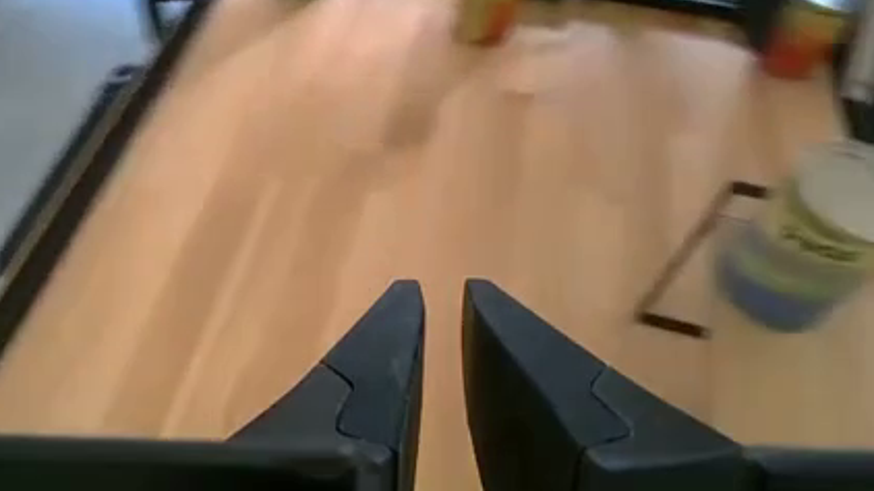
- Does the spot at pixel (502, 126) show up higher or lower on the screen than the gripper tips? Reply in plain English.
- The spot at pixel (502, 126) is higher in the 2D image.
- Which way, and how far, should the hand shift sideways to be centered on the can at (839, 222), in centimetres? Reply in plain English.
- To line the gripper up with the can at (839, 222), it needs to move 22.0 centimetres to the right.
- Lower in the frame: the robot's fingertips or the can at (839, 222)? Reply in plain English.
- The robot's fingertips are lower in the frame.
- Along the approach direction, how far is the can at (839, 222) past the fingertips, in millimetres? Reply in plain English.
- Looking down the gripper's axis, the fingertips are behind the can at (839, 222) by 209 millimetres.
